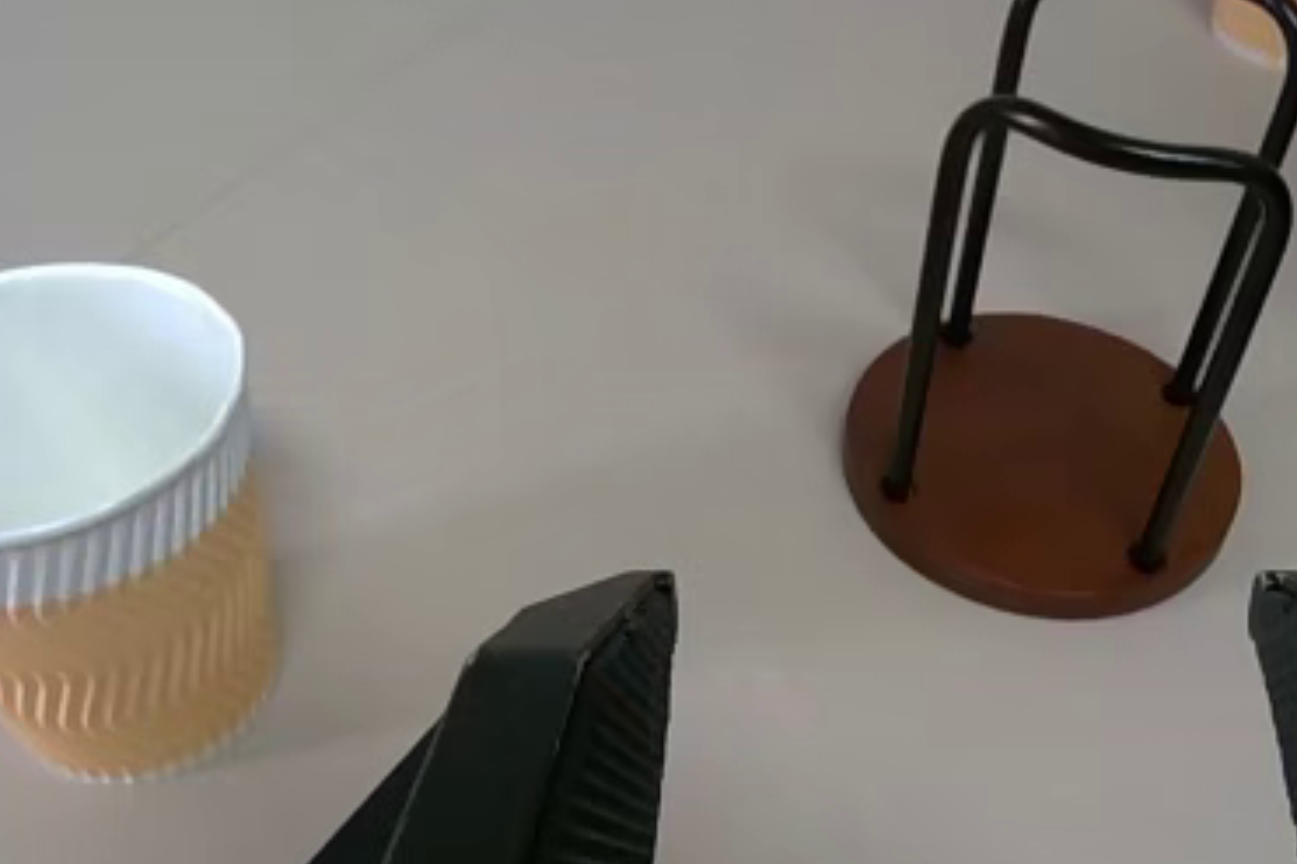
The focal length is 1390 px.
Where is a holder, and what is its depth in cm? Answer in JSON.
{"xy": [1005, 501], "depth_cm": 35.2}
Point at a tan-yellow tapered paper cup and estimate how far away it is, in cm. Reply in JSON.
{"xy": [19, 442], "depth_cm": 27.6}
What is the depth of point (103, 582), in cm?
24.4
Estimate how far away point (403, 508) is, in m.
0.350
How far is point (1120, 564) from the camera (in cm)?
34.1
